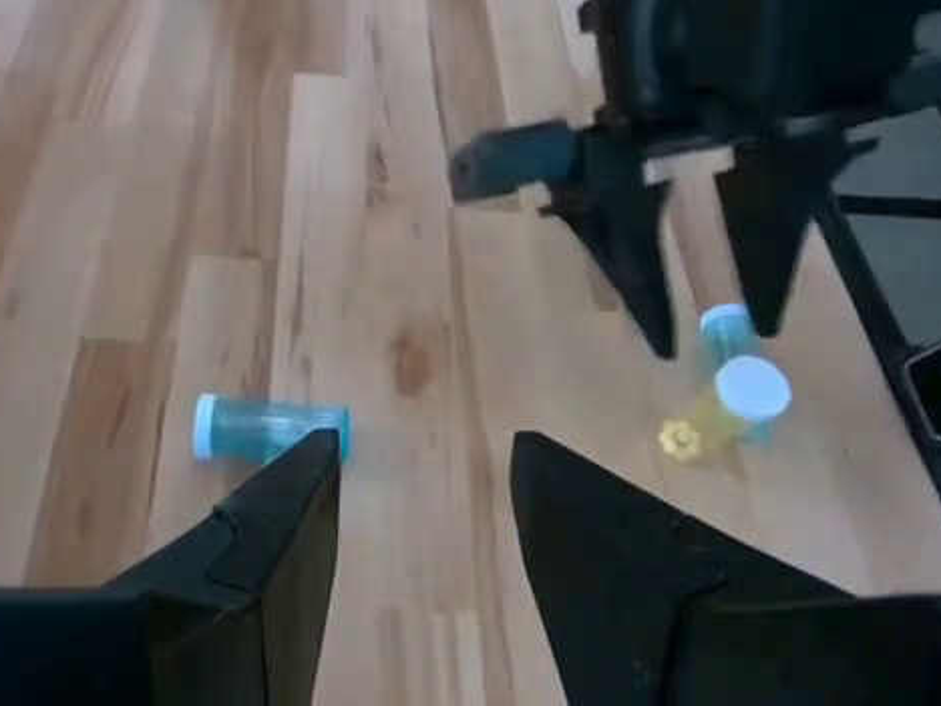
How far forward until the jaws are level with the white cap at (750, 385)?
136 millimeters

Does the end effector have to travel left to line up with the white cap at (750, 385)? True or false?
False

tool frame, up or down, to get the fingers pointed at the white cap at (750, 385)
Down

